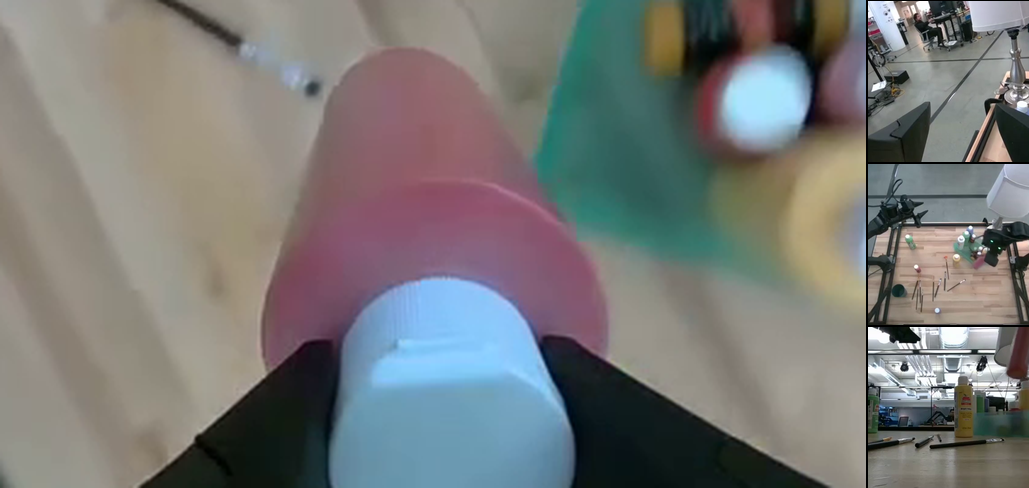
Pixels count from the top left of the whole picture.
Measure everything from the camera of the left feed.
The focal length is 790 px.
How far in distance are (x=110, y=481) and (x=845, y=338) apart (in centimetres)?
38.7

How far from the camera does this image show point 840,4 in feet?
1.045

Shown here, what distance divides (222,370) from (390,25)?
19.9cm

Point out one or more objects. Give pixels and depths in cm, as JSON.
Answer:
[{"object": "pink bottle", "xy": [420, 289], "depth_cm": 10.4}]

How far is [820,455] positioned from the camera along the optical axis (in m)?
0.375

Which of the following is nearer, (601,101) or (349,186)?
(349,186)

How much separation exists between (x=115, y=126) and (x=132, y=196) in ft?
0.126

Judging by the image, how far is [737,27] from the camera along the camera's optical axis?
1.064 feet

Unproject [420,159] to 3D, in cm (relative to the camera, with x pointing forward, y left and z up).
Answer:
(11.9, 0.2, 1.3)

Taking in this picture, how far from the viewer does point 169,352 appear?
16.62 inches

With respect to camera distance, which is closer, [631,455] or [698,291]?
[631,455]

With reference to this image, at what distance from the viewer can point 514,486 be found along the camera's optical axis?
3.47 inches

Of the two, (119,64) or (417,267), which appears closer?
(417,267)

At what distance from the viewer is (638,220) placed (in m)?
0.374

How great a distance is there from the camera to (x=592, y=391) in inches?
3.53

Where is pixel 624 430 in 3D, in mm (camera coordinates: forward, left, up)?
(80, -19, -18)

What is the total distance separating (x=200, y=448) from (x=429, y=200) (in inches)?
1.90

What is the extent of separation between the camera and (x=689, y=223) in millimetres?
370
